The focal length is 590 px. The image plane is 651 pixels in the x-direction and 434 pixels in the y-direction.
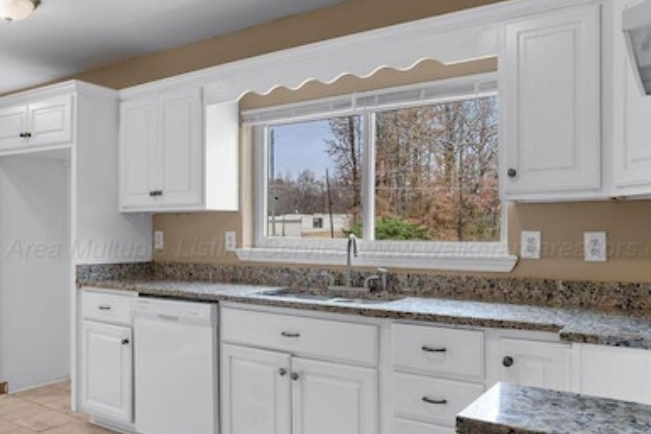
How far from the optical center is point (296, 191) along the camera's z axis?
362 cm

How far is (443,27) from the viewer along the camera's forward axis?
8.91ft

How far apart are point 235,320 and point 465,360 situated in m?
1.16

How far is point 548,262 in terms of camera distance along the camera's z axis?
2.76m

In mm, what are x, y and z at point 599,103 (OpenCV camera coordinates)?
(1028, -424, 2392)

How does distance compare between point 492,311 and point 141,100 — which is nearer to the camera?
point 492,311

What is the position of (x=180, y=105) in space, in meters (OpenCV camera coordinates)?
(-0.89, -0.68, 3.55)

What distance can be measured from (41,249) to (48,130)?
109cm

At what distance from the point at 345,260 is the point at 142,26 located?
1.94m

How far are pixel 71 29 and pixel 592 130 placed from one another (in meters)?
3.03

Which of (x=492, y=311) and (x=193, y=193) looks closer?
(x=492, y=311)

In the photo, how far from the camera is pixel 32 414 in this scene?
12.2 ft

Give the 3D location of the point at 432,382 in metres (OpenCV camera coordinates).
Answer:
(0.42, 0.66, 2.36)

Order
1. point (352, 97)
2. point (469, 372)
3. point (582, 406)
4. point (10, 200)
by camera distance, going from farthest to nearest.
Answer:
point (10, 200) > point (352, 97) > point (469, 372) > point (582, 406)

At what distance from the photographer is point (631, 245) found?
8.51 ft

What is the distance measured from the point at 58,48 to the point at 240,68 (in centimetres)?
161

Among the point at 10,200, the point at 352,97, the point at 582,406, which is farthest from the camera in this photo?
the point at 10,200

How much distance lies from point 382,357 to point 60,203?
326 cm

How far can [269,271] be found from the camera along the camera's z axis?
11.6 feet

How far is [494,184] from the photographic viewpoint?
301cm

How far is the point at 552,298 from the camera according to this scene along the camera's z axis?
271 centimetres

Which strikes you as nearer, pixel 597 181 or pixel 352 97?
pixel 597 181

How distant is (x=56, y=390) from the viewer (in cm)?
430
